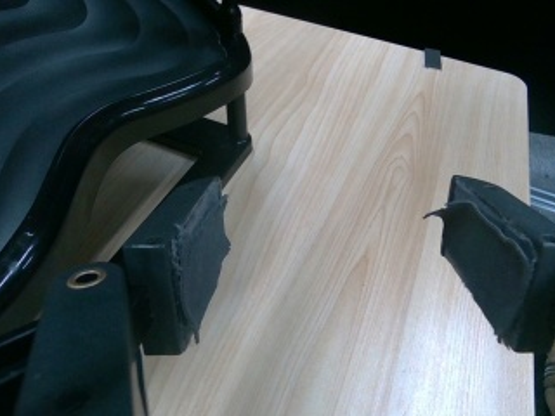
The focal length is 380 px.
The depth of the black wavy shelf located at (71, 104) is 20 cm.
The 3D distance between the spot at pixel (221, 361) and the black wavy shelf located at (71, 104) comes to 16 cm.
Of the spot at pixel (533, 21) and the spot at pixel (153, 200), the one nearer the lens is the spot at pixel (153, 200).
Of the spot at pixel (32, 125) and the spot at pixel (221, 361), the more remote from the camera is the spot at pixel (221, 361).
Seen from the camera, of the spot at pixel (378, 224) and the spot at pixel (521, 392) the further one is the spot at pixel (378, 224).
